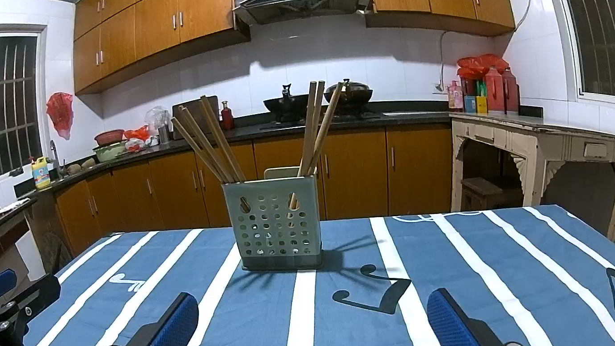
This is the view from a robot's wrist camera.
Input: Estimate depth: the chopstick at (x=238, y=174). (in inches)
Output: 14.8 inches
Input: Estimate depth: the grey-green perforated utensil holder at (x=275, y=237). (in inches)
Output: 16.0 inches
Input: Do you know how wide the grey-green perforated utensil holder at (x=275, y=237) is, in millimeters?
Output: 132 millimeters
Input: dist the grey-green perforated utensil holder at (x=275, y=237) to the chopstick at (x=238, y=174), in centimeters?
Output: 10.7 centimeters
